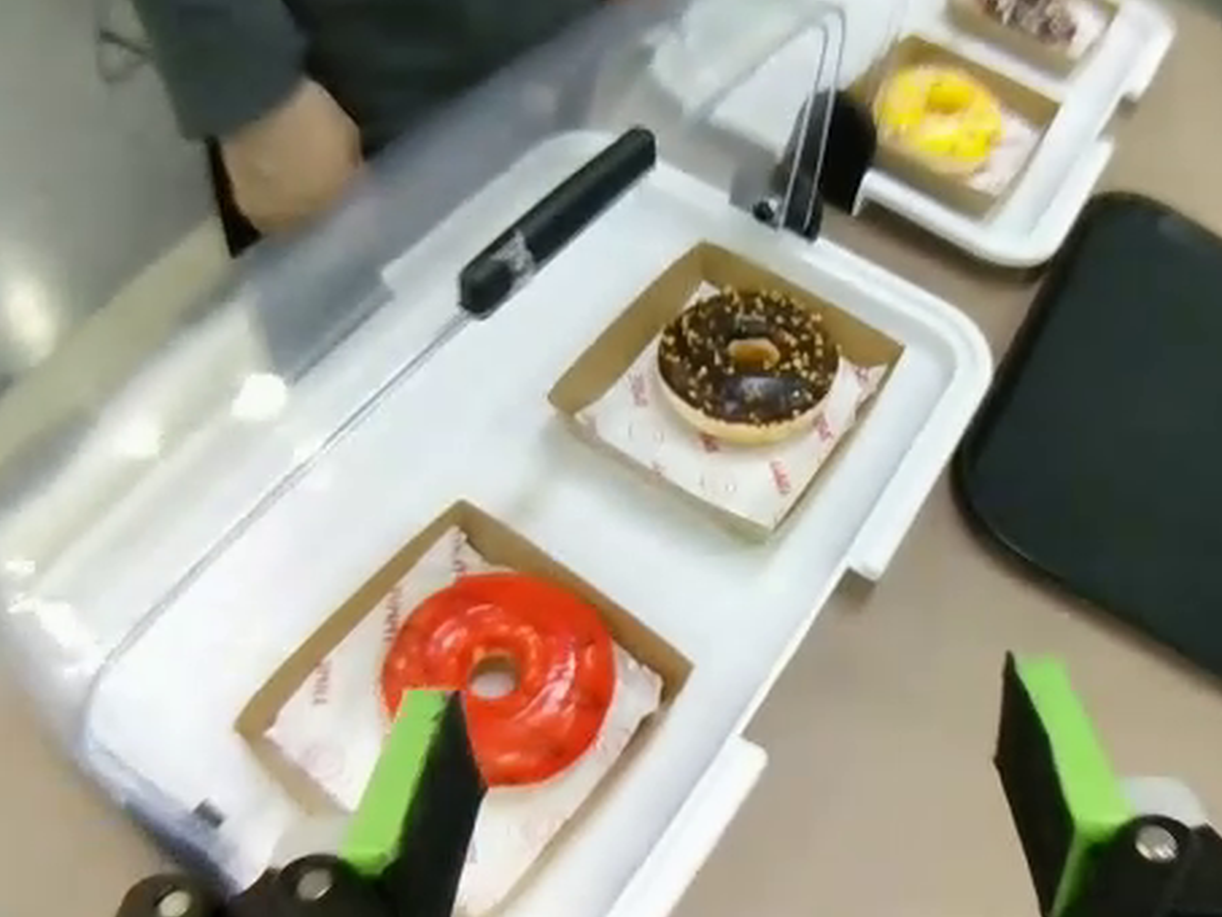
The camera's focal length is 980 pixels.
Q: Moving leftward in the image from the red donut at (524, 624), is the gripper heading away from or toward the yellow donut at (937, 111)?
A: Away from
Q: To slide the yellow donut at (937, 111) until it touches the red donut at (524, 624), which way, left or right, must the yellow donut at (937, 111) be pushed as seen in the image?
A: Left
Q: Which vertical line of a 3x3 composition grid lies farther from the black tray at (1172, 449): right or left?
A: Left
